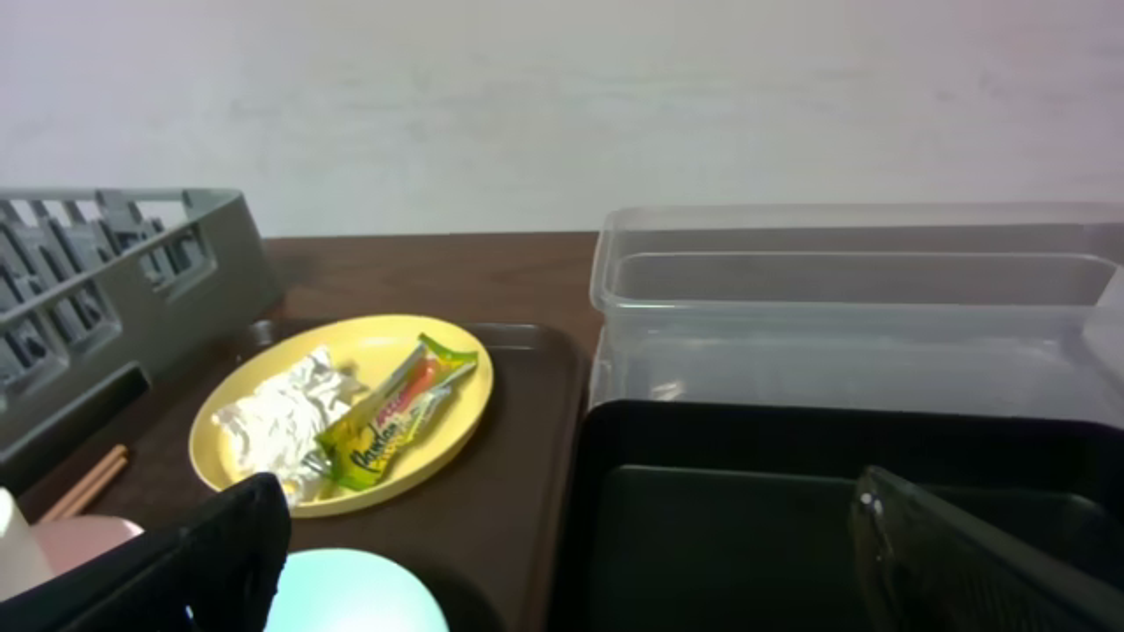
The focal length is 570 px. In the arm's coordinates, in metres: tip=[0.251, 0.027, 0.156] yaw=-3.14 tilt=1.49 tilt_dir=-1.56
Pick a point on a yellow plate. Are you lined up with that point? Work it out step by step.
Yellow plate: pixel (373, 341)
Going straight down, the gripper lands: below the picture
Error right in the picture ~ -0.157 m
Error up in the picture ~ 0.300 m
Picture right, in the arm's axes = (cos(yaw), sin(yaw)) = (cos(-3.14), sin(-3.14)) = (-1.000, -0.002)
Picture up, in the arm's axes = (-sin(yaw), cos(yaw)) = (0.002, -1.000)
Move = error right * picture right + error up * picture up = -0.157 * (-1.000, -0.002) + 0.300 * (0.002, -1.000) = (0.158, -0.300) m
Target = tip + move = (0.251, 0.027) + (0.158, -0.300) = (0.409, -0.273) m
Distance to move = sqrt(0.158**2 + (-0.300)**2) = 0.339 m
Lined up (within 0.02 m)? 0.339 >= 0.02, so no
